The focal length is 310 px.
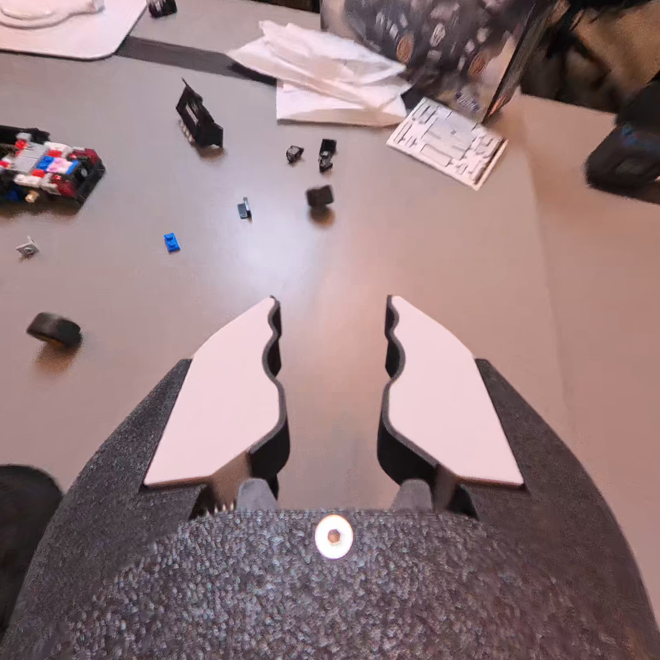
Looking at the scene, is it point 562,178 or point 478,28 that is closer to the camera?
point 478,28

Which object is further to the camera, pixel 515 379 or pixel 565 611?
pixel 515 379

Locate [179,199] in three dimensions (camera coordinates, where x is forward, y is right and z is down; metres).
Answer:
(0.272, -0.133, -0.116)

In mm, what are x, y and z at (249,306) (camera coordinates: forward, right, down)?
(233, -61, -18)

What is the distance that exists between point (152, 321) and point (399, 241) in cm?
20.6

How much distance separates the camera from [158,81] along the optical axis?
338 mm

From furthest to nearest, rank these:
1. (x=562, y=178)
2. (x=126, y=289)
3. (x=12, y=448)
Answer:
(x=562, y=178), (x=126, y=289), (x=12, y=448)

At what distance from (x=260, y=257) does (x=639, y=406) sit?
1.150 ft

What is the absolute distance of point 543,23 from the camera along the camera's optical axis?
272 mm

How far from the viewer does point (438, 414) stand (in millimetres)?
75

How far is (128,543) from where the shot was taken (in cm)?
5.4

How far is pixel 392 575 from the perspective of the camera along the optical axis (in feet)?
0.152

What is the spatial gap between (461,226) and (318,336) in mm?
173

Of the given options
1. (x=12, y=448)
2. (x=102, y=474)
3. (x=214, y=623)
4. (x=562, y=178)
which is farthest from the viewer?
(x=562, y=178)

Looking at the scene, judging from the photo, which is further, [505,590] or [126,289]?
[126,289]

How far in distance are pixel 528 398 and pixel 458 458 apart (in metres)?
0.191

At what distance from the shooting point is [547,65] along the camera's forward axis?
1708mm

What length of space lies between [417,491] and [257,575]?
0.031 meters

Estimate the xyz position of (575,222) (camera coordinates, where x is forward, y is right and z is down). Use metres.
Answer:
(0.361, 0.294, -0.130)

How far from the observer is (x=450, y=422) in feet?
0.240

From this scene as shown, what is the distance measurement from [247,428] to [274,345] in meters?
0.034

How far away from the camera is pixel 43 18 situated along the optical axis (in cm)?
35.8

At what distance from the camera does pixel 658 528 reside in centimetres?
21.9
